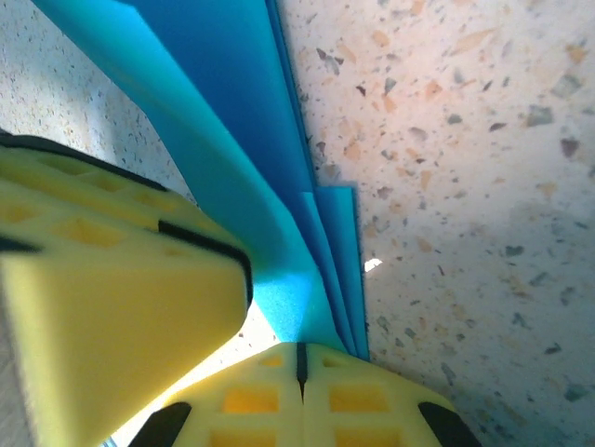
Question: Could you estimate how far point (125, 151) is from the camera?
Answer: 134 millimeters

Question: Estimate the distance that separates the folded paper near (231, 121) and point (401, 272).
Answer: 48 millimeters

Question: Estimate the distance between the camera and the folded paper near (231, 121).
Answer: 80 millimeters

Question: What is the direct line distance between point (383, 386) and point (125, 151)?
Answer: 119 millimeters

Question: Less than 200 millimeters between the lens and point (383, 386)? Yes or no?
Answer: yes

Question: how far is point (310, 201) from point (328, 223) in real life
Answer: 6 millimeters

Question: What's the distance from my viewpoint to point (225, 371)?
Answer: 74 millimeters

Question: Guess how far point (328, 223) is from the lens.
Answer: 76 millimeters

